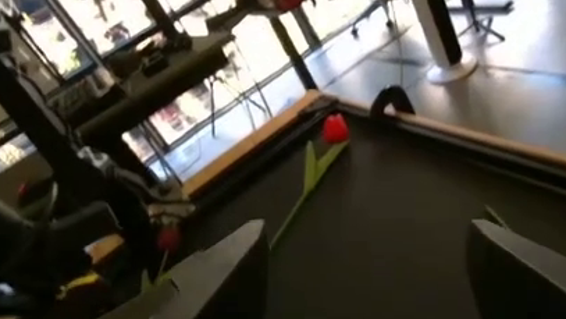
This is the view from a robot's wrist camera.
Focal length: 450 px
true distance the spot at pixel column 210, row 236 to the spot at pixel column 302, row 255 = 19cm.
true distance the spot at pixel column 296, row 6 to the spot at pixel column 257, row 180 = 194cm.
true distance the spot at pixel column 531, row 57 to the spot at pixel column 246, row 169 = 217cm.
the spot at pixel column 531, row 57 range from camera = 232cm.
